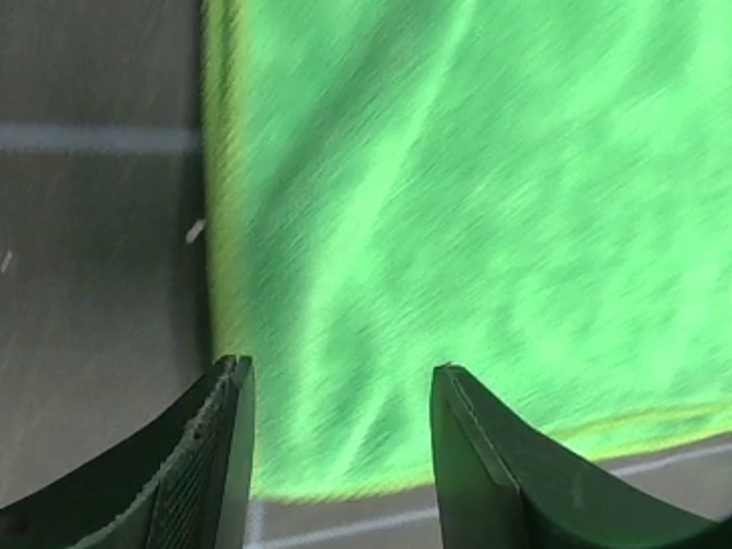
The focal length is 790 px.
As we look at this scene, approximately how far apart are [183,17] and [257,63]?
0.059 feet

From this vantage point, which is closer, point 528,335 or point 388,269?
point 388,269

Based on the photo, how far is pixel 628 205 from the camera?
0.758 feet

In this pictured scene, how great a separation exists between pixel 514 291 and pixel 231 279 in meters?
0.08

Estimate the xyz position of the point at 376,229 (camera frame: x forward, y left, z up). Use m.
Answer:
(0.194, -0.002, 0.011)

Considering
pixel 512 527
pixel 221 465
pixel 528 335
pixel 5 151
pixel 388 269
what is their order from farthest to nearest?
pixel 528 335
pixel 388 269
pixel 5 151
pixel 221 465
pixel 512 527

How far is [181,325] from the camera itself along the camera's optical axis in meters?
0.18

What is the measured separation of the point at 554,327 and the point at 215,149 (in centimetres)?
11.4

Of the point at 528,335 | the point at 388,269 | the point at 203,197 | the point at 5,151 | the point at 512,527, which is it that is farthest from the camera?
the point at 528,335

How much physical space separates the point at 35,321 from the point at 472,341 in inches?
4.44

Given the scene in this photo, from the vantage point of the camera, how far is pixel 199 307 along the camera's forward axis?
0.18 metres

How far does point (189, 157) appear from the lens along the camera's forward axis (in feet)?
0.57

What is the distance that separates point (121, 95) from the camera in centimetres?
16.5

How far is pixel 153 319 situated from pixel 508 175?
9.7cm

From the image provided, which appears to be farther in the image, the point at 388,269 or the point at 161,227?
the point at 388,269

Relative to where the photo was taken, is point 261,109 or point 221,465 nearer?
point 221,465

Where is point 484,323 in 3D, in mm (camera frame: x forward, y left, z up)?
(219, -33, -14)

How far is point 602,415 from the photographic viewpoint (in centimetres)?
25.3

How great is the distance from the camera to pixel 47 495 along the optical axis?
0.08m

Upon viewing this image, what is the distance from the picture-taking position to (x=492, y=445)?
9.8 cm

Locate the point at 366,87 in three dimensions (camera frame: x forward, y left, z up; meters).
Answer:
(0.183, 0.000, 0.043)

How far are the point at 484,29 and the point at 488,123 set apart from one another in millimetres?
23

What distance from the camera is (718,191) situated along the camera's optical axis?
0.813 ft
